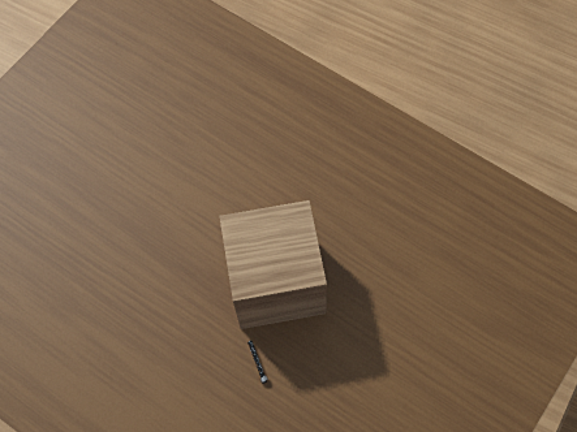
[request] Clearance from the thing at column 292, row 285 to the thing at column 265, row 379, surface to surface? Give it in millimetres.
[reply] 9
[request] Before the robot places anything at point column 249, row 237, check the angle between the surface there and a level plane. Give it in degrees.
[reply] 0
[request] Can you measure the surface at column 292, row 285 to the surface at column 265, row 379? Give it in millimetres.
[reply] 62
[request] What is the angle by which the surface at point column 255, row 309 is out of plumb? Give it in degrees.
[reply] 0
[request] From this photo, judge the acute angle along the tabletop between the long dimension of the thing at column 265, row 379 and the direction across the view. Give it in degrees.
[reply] 69
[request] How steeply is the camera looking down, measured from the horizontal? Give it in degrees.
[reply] 65
